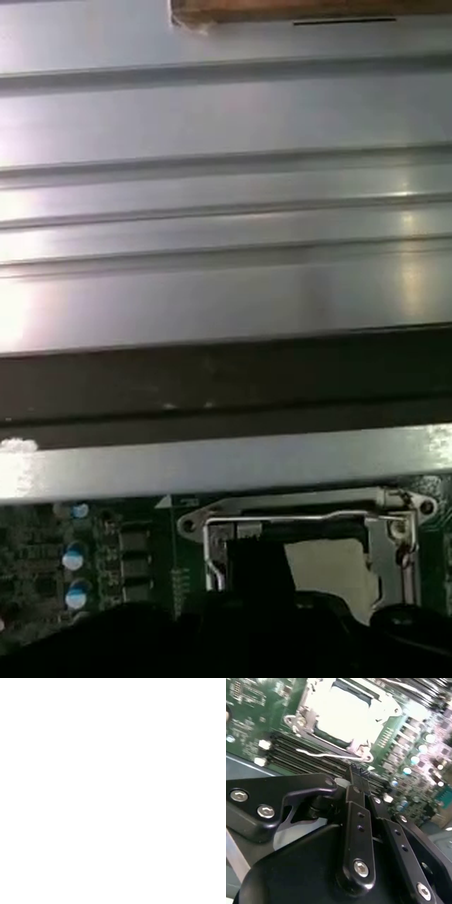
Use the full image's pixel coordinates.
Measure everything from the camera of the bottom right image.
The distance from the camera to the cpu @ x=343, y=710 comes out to 17.9 centimeters.
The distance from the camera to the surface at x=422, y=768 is 21.5 centimeters.
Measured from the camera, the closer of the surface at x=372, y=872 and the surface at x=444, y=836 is the surface at x=372, y=872.
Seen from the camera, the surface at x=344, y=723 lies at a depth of 18.5 centimeters.
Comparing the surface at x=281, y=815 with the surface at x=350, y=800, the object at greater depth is the surface at x=350, y=800.
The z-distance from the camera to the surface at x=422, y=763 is 21.3 centimeters.
